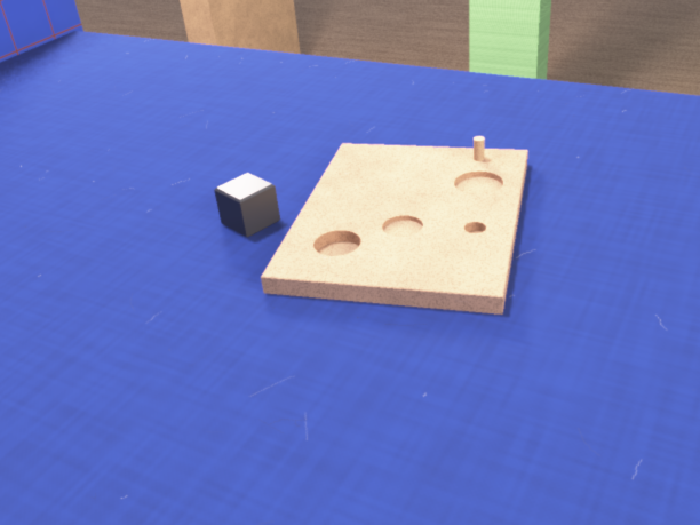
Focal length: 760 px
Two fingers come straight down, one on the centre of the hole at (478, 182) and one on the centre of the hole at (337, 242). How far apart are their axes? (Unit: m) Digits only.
0.110
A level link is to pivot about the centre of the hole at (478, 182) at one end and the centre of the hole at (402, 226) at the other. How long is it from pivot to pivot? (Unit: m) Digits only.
0.070
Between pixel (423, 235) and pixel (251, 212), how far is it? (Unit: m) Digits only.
0.111
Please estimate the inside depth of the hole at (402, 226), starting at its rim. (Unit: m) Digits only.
0.003
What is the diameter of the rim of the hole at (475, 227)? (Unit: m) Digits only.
0.013
